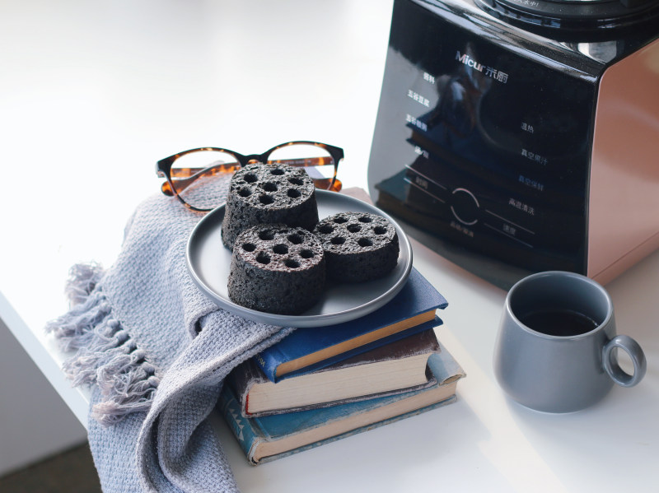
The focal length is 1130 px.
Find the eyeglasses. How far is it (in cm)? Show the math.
Position in the image: (220, 165)
Edge pixels: (161, 177), (342, 157)
Apparent span = √((342 − 161)² + (177 − 157)²) = 182 px
True span ≈ 14.7 cm
Depth = focal length × true span ÷ apparent span = 1130 × 14.7 ÷ 182 = 91.3 cm
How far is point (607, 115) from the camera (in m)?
0.773
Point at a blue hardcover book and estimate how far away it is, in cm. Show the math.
Position in the image: (336, 418)
Edge pixels: (237, 438), (462, 376)
Apparent span = √((462 − 237)² + (438 − 376)²) = 233 px
True span ≈ 15.7 cm
Depth = focal length × true span ÷ apparent span = 1130 × 15.7 ÷ 233 = 76.1 cm
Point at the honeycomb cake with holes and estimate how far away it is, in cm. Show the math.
Position in the image: (268, 199)
Edge pixels: (225, 211), (314, 188)
Apparent span = √((314 − 225)² + (211 − 188)²) = 92 px
True span ≈ 6.2 cm
Depth = focal length × true span ÷ apparent span = 1130 × 6.2 ÷ 92 = 76.2 cm
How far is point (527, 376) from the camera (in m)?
0.764
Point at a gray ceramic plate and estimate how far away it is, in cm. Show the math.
Position in the image: (334, 295)
Edge pixels: (188, 262), (407, 277)
Apparent span = √((407 − 188)² + (277 − 262)²) = 220 px
True span ≈ 14.8 cm
Depth = focal length × true span ÷ apparent span = 1130 × 14.8 ÷ 220 = 76.0 cm
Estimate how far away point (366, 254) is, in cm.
74.6
